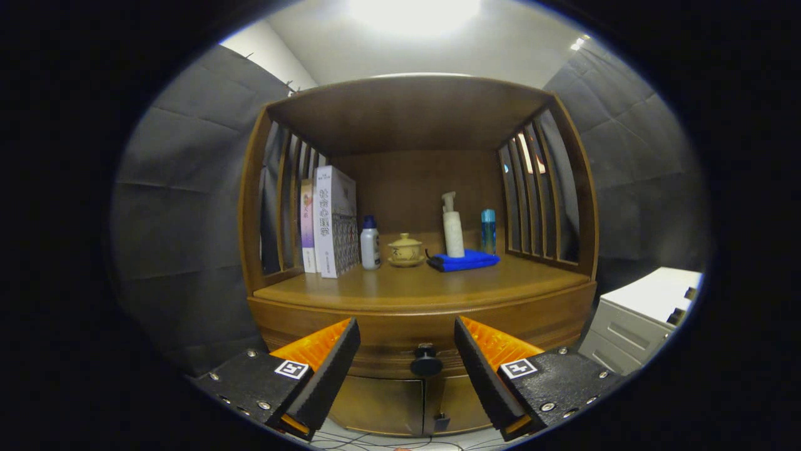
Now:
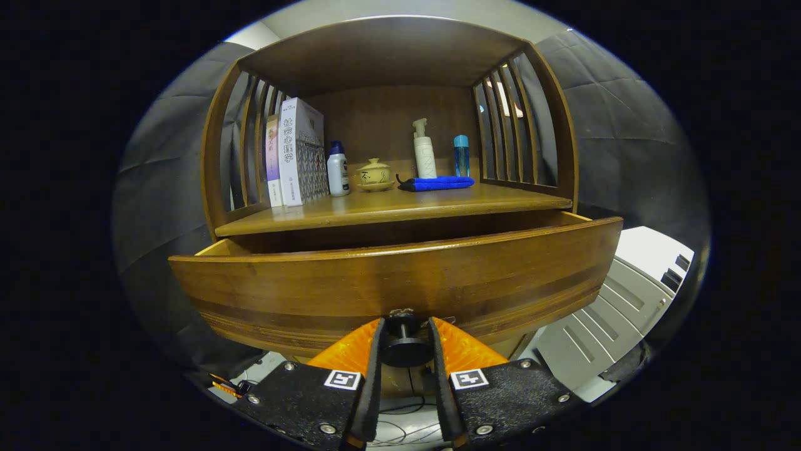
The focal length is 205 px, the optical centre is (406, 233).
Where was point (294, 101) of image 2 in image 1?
[329, 170]
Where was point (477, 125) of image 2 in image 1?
[503, 191]
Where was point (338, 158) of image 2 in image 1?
[371, 233]
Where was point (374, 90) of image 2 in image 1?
[404, 155]
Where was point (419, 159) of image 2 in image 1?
[448, 235]
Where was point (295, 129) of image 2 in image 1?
[330, 202]
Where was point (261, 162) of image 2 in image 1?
[296, 226]
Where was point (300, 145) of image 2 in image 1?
[335, 218]
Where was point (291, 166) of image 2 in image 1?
[327, 241]
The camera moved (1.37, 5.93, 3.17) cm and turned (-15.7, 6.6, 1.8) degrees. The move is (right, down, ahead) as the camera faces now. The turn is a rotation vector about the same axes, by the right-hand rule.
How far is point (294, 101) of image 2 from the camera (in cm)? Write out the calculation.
Same point in image 1: (329, 170)
Lens distortion: too large to triangulate
Depth ≈ 26.2 cm
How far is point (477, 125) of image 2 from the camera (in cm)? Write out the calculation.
Same point in image 1: (503, 191)
Lens distortion: too large to triangulate
Depth ≈ 47.7 cm
